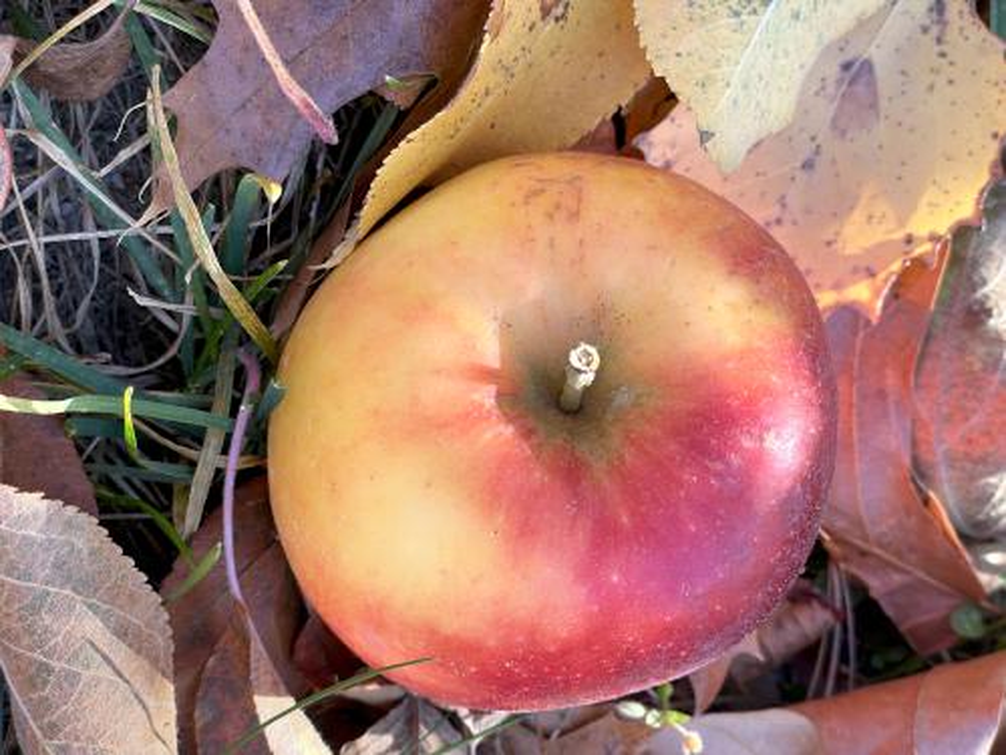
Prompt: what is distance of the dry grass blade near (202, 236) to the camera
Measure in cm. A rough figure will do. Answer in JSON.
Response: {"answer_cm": 27}

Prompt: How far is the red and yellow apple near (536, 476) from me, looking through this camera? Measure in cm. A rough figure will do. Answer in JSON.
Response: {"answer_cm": 25}

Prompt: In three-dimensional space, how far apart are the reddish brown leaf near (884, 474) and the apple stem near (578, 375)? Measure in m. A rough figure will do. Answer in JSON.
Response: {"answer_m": 0.10}

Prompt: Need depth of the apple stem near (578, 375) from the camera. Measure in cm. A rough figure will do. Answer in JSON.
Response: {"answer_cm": 25}

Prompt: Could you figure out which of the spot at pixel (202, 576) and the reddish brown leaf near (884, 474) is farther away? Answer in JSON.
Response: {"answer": "reddish brown leaf near (884, 474)"}

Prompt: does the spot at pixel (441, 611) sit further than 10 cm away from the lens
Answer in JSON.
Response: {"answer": true}

